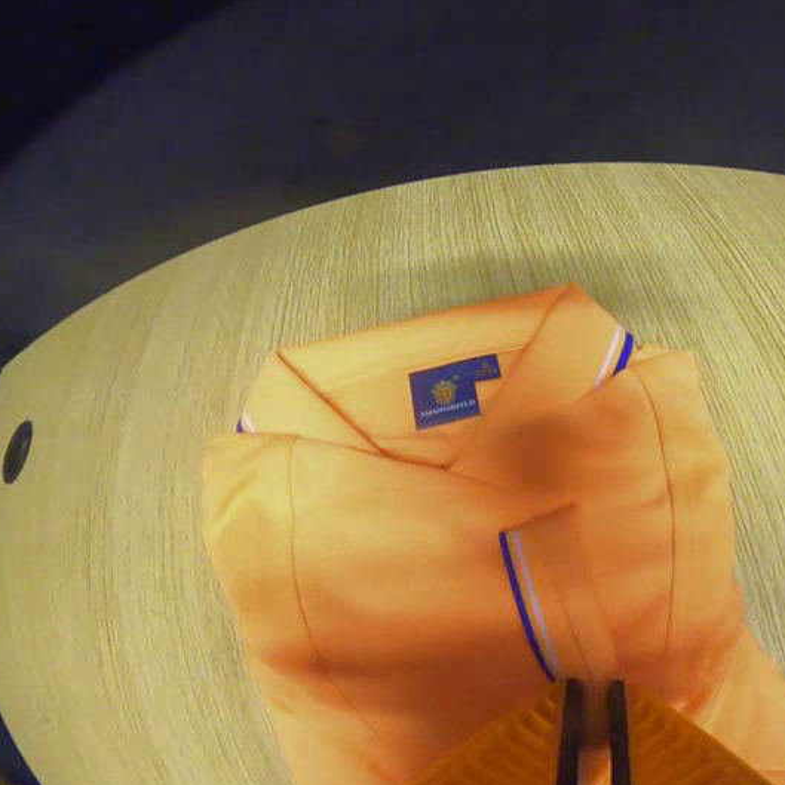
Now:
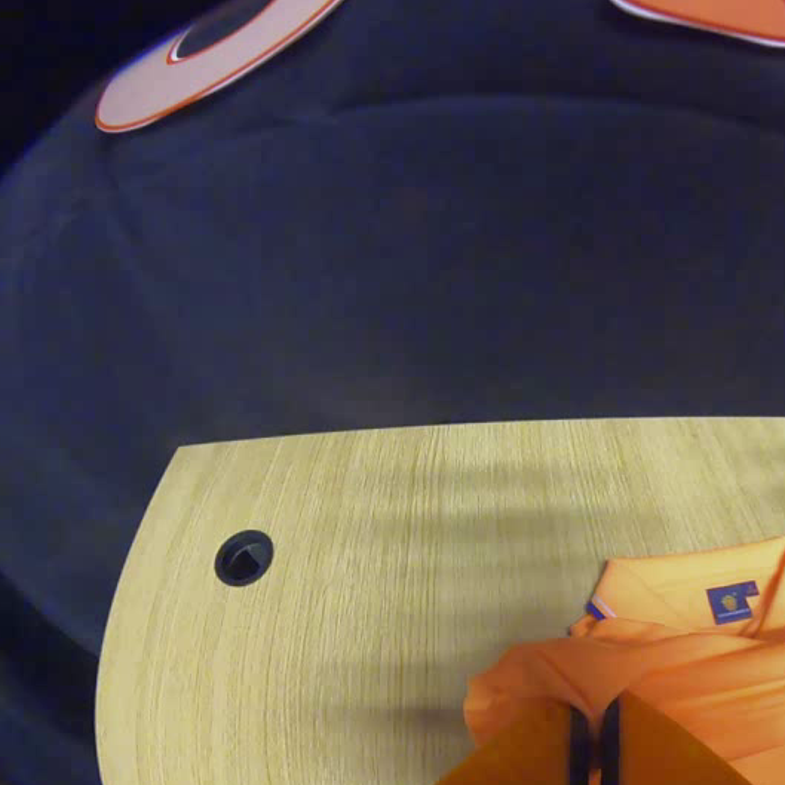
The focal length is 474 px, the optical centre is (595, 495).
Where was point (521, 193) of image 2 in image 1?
out of view
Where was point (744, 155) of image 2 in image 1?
out of view
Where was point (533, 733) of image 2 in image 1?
on the gripper
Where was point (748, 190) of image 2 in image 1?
out of view
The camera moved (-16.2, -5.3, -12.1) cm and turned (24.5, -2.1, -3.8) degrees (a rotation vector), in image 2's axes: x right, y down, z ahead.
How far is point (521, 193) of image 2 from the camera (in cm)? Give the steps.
Match in image 1: out of view, so can't triangulate
Estimated depth ≈ 24.4 cm
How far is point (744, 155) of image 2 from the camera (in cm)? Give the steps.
Match in image 1: out of view, so can't triangulate
Estimated depth ≈ 21.6 cm
